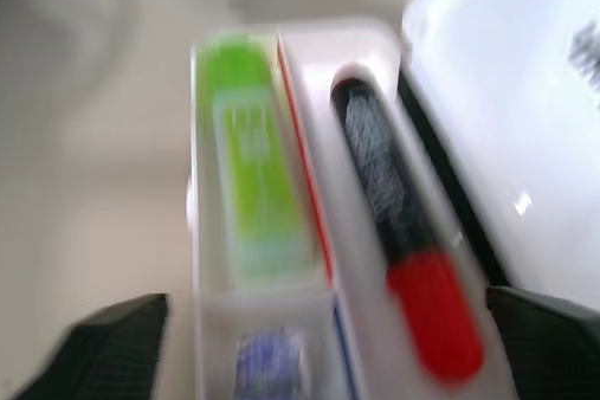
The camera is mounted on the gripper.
* **the lime-green marker @ <268, 228> grasp width:** 23 millimeters
* **depth reading for the red marker @ <423, 281>:** 131 millimeters
* **real distance the red marker @ <423, 281> to the lime-green marker @ <268, 228>:** 50 millimeters
